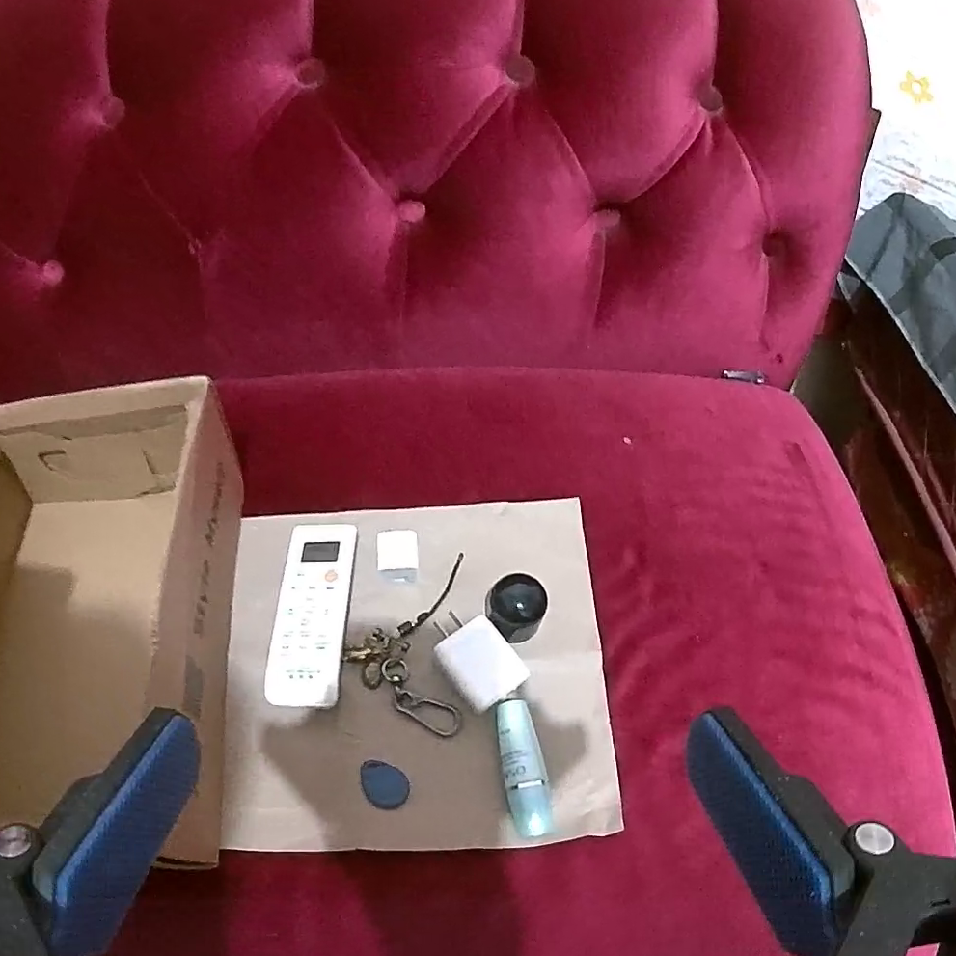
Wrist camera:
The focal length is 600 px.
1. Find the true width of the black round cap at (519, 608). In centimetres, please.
About 3.9 centimetres.
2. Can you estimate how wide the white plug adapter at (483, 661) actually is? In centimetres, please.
About 4.2 centimetres.
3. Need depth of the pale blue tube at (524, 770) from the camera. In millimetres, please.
About 332 millimetres.
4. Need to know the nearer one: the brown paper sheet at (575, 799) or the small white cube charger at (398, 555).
The brown paper sheet.
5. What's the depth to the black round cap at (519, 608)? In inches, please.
About 14.6 inches.
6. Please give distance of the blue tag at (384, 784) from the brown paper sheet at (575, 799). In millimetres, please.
About 117 millimetres.
